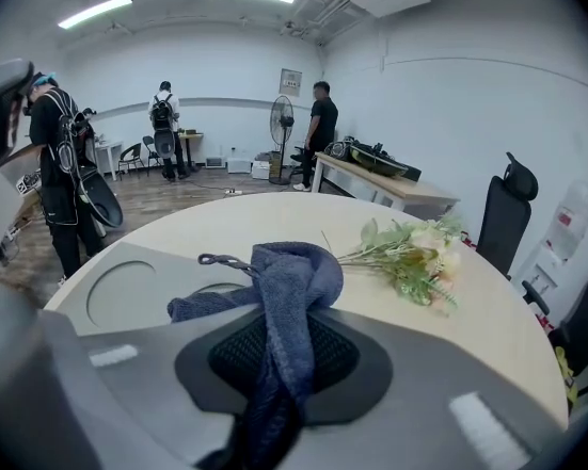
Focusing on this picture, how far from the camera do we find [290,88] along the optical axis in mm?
2753

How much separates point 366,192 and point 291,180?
1465mm

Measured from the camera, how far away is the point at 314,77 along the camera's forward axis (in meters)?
2.698

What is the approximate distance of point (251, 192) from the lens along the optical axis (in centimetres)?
237.1

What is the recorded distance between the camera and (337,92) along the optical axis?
2.396 meters

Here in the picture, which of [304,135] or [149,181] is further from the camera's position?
[304,135]

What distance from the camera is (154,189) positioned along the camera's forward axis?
201.3 centimetres

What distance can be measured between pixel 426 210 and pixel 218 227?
2.073 meters

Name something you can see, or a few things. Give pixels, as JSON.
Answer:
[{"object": "cloth", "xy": [291, 292]}, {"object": "box", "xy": [121, 281]}]

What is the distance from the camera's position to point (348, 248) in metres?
0.291

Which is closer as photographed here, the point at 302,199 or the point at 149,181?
the point at 302,199

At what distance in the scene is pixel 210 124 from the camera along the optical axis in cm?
273.7

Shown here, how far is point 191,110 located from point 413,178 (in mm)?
3999

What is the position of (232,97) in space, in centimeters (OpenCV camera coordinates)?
(-126.3, -285.7, 251.4)

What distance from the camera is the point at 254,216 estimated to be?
34.4 centimetres

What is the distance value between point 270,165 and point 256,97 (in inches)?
62.04

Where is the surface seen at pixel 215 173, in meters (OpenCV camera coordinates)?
(-1.626, -1.267, 2.935)

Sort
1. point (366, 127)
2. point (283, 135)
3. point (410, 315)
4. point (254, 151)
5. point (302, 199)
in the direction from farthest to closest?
1. point (254, 151)
2. point (283, 135)
3. point (366, 127)
4. point (302, 199)
5. point (410, 315)
